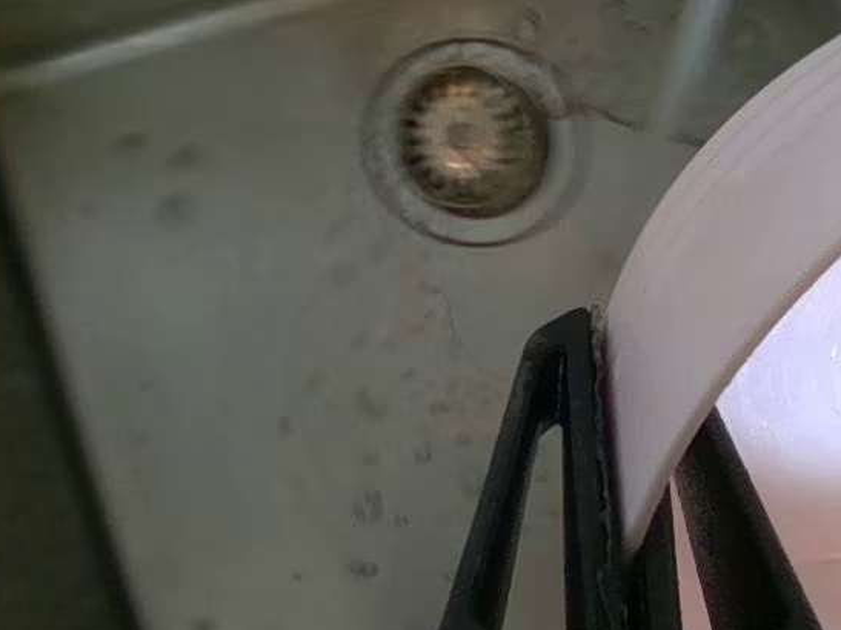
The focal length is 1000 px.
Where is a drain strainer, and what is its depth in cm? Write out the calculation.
Location: (468, 128)
Edges: (363, 142), (575, 142)
Size in the image = 575 - 363 = 212 px
Real size ≈ 11.5 cm
Depth = focal length × real size / size in the image = 1000 × 11.5 / 212 = 54.2 cm
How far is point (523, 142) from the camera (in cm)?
54.4
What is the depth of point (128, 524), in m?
0.49
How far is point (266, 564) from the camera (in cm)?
49.6
